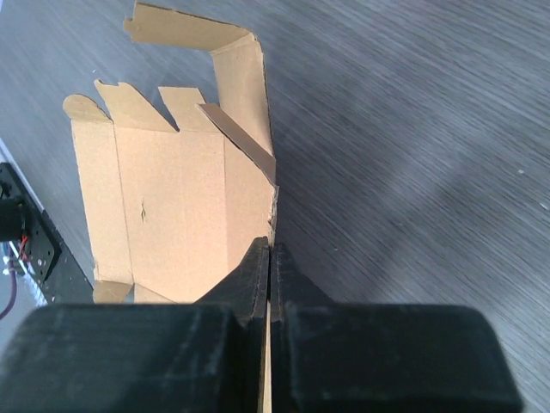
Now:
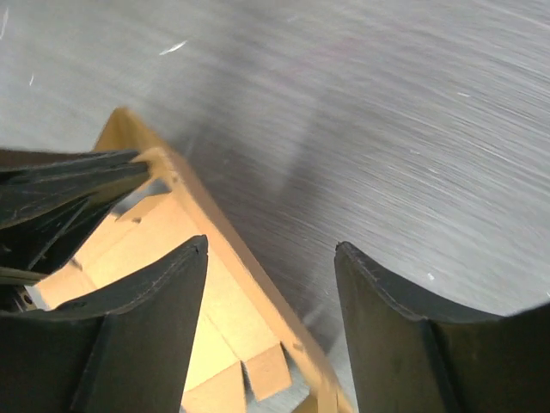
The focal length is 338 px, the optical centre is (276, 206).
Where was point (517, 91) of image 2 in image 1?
out of view
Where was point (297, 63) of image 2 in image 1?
[382, 20]
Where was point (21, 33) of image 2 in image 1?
out of view
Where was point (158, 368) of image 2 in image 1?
on the gripper
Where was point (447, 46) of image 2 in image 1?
out of view
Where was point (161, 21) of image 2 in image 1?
out of view
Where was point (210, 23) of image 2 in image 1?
out of view
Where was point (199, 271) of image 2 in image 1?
on the gripper
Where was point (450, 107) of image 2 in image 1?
out of view
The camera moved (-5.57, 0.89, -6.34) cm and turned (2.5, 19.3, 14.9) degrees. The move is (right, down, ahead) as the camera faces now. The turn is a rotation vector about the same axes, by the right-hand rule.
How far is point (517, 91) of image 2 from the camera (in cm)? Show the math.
Match in image 1: out of view, so can't triangulate
Depth by eye ≈ 25.8 cm
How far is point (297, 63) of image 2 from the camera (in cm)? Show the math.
Match in image 1: (382, 20)
Lens distortion: small
Without the rotation = (382, 20) rotated by (-2.5, -19.3, -14.9) degrees = (218, 37)
Parallax in x = 218 - 297 = -79 px
Pixels from centre = 218 - 276 = -58 px
Depth = (focal length * move right - pixels from centre * move ahead) / parallax = (338 * (-5.57) - (-58) * (-6.34)) / (-79) = (-1882.66 - 367.72) / (-79) = -2250.38 / (-79) = 28.5 cm
